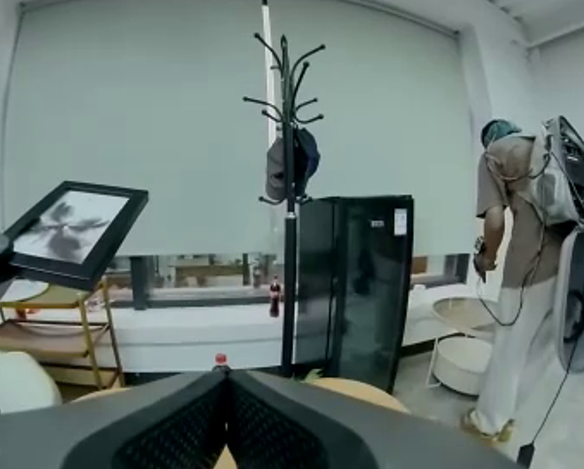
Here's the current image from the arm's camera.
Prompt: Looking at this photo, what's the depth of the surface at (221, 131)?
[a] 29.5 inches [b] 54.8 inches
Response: b

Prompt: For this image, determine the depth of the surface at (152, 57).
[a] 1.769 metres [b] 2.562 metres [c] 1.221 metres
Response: c

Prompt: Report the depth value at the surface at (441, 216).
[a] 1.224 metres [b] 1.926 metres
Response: b

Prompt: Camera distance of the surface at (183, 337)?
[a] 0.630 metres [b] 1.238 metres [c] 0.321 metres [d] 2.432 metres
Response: b

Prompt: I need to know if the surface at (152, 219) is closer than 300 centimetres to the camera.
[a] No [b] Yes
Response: b

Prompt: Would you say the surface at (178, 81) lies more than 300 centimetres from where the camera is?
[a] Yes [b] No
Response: b

